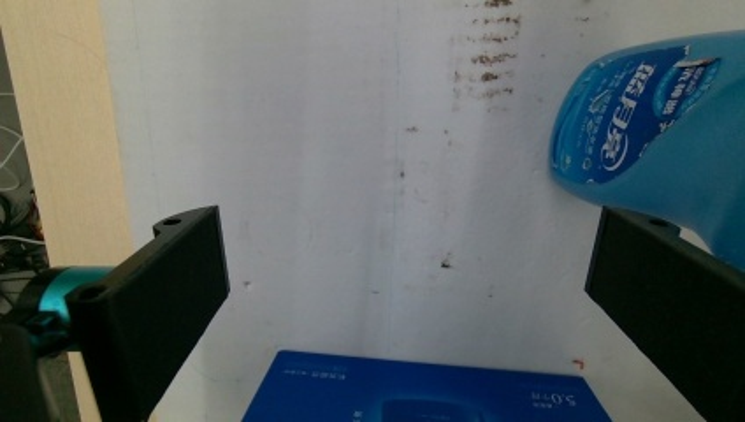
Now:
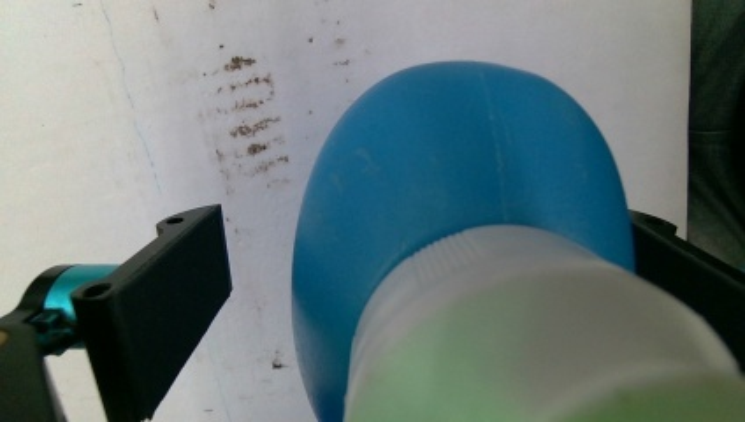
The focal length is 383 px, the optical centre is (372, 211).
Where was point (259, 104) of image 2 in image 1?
[503, 40]
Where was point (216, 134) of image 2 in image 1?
[460, 58]
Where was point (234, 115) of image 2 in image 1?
[480, 45]
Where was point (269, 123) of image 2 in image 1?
[506, 58]
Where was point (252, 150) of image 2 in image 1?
[484, 77]
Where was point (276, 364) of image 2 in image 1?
[445, 264]
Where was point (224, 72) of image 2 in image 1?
[483, 7]
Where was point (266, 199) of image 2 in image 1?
[483, 121]
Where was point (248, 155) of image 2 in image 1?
[480, 81]
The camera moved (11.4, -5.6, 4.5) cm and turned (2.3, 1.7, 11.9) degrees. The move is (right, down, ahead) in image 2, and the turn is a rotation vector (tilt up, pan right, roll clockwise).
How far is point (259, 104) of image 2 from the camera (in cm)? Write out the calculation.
Same point in image 1: (503, 40)
Lens distortion: small
Without the rotation = (503, 40) rotated by (-2.3, -1.7, -11.9) degrees = (453, 38)
Disparity in x = 453 - 259 = 194 px
Pixels from centre = 453 - 372 = 81 px
Depth = (focal length × move right - pixels from centre × move ahead) / disparity = (383 × 11.4 - 81 × 4.5) / 194 = (4366.2 - 364.5) / 194 = 4001.7 / 194 = 20.6 cm
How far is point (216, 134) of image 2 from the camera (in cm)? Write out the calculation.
Same point in image 1: (460, 58)
Lens distortion: small
Without the rotation = (460, 58) rotated by (-2.3, -1.7, -11.9) degrees = (416, 63)
Disparity in x = 416 - 216 = 200 px
Pixels from centre = 416 - 372 = 44 px
Depth = (focal length × move right - pixels from centre × move ahead) / disparity = (383 × 11.4 - 44 × 4.5) / 200 = (4366.2 - 198) / 200 = 4168.2 / 200 = 20.8 cm
